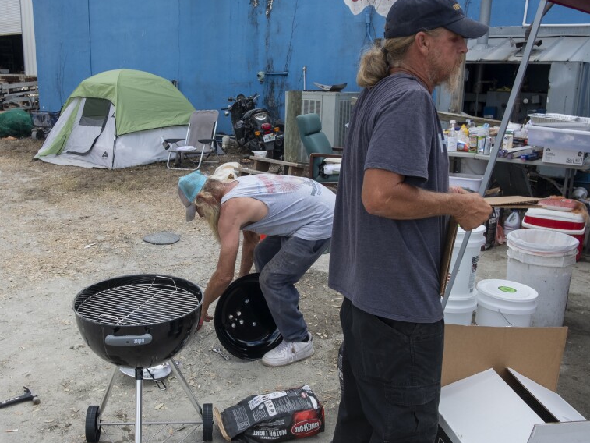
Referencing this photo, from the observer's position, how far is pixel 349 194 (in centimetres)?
196

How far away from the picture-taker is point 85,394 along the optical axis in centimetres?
328

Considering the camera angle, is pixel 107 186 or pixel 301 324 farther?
pixel 107 186

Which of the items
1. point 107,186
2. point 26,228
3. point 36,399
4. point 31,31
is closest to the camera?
point 36,399

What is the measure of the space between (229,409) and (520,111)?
22.2 feet

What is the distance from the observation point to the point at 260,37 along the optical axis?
1169cm

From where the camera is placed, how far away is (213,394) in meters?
3.31

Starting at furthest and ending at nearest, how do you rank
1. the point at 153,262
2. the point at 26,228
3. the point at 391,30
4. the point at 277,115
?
the point at 277,115 > the point at 26,228 > the point at 153,262 > the point at 391,30

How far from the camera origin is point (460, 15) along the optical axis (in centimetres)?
179

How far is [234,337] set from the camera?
3.68 m

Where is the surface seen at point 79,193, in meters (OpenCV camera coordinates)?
(-3.29, -0.42, 8.51)

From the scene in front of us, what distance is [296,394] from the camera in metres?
2.98

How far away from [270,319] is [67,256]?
291 cm

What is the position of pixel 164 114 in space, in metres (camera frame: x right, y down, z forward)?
(-2.66, -2.19, 11.36)

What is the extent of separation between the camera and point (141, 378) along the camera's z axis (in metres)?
2.43

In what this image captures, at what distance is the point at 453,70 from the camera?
1882mm

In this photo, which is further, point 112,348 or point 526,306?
point 526,306

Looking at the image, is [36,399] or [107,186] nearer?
[36,399]

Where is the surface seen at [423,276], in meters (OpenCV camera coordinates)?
(0.42, 0.18, 1.82)

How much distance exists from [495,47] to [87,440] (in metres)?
7.14

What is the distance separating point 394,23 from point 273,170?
829cm

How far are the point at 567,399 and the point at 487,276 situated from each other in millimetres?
2020

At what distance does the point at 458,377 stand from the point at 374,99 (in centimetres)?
139
